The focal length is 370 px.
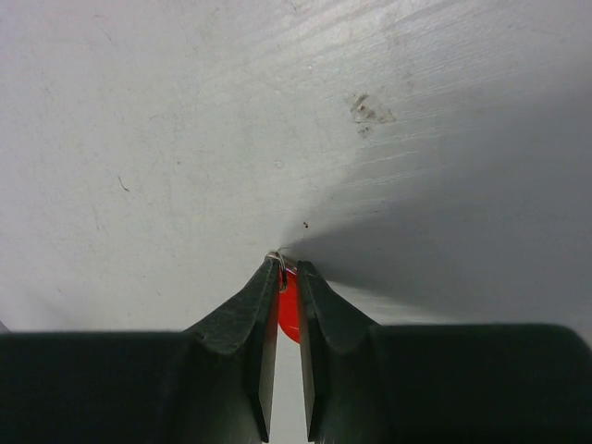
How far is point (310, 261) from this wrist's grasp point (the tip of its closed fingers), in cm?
1.0

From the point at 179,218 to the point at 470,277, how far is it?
0.134 m

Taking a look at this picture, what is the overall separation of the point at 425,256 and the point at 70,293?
365 millimetres

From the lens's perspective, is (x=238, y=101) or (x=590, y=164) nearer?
(x=590, y=164)

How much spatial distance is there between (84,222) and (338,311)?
0.223 metres

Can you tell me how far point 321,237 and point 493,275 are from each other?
0.059 m

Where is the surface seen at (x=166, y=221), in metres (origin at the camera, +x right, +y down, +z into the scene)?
(-0.067, 0.000, 0.191)

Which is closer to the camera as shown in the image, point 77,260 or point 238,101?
point 238,101

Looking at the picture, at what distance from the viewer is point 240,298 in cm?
9.9

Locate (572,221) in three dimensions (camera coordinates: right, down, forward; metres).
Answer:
(0.069, 0.000, 0.090)

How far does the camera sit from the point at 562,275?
98 millimetres

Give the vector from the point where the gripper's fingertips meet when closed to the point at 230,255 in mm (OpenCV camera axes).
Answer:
(-28, -2, 27)

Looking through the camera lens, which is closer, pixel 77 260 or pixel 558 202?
pixel 558 202

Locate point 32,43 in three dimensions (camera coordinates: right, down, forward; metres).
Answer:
(-0.122, -0.083, 0.168)

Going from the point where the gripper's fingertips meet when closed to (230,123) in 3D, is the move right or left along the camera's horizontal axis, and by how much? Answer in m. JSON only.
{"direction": "left", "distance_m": 0.020}

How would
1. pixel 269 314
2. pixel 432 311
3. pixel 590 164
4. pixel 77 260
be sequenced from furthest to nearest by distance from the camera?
1. pixel 77 260
2. pixel 432 311
3. pixel 269 314
4. pixel 590 164

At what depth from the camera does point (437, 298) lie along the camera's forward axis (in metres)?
0.125

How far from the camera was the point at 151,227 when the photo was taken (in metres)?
0.202

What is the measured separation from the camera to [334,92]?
0.105 meters

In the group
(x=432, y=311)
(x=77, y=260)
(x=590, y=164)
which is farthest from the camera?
(x=77, y=260)

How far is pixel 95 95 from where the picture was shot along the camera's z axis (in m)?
0.165

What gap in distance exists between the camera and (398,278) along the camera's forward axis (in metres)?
0.130

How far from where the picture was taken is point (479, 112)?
8.8 centimetres

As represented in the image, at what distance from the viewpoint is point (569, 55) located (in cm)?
7.4

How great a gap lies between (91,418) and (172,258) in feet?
0.619

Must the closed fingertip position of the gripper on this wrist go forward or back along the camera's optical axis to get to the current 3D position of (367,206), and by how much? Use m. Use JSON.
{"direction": "back", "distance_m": 0.030}
